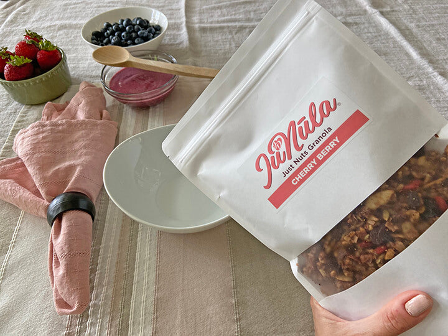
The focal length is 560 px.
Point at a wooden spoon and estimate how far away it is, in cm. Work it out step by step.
Pixel: (152, 65)
Edges: (92, 53), (215, 75)
Size in pixels = √((215 − 92)² + (75 − 53)²) = 125 px
True size ≈ 17.9 cm
Depth = focal length × true size ÷ size in pixels = 560 × 17.9 ÷ 125 = 80.2 cm
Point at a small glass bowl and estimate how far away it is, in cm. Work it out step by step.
Pixel: (147, 94)
Edges: (105, 89), (177, 75)
Size in pixels = √((177 − 105)² + (89 − 75)²) = 73 px
True size ≈ 10.7 cm
Depth = focal length × true size ÷ size in pixels = 560 × 10.7 ÷ 73 = 82.1 cm
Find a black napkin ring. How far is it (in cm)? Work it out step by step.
Pixel: (70, 205)
Edges: (46, 210), (92, 201)
Size in pixels = √((92 − 46)² + (210 − 201)²) = 47 px
True size ≈ 5.4 cm
Depth = focal length × true size ÷ size in pixels = 560 × 5.4 ÷ 47 = 64.3 cm
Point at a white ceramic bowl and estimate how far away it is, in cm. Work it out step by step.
Pixel: (156, 187)
Edges: (114, 150), (208, 228)
Size in pixels = √((208 − 114)² + (228 − 150)²) = 122 px
True size ≈ 15.1 cm
Depth = focal length × true size ÷ size in pixels = 560 × 15.1 ÷ 122 = 69.3 cm
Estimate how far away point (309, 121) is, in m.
0.521
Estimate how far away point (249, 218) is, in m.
0.541
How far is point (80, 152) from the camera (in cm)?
72.5
